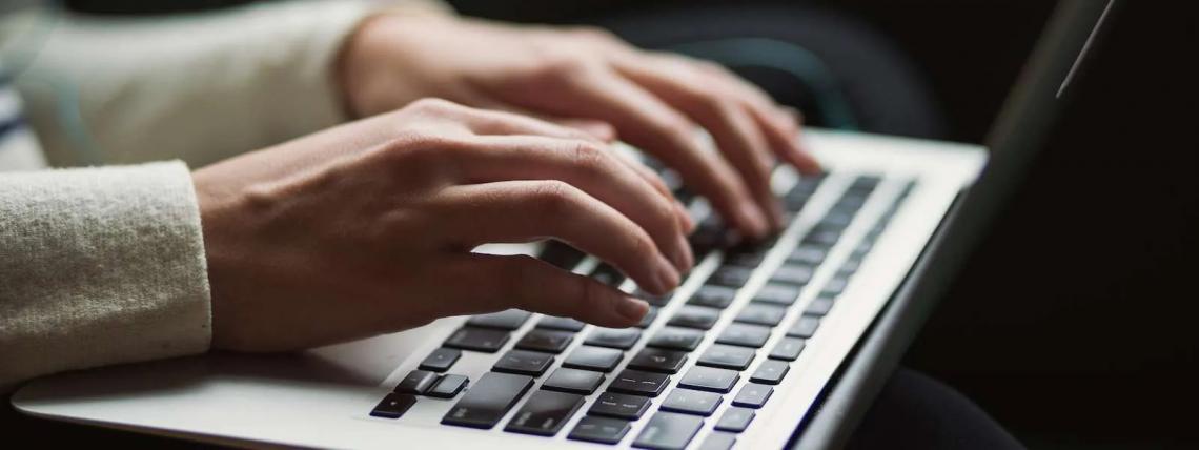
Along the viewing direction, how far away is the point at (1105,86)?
54.1 cm

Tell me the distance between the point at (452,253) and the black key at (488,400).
5.6 cm

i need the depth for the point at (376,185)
58.3 cm

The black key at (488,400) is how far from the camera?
55.0 cm

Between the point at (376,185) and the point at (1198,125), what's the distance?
26.8 cm

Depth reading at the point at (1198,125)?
53.4 cm

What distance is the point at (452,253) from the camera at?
57.7 cm

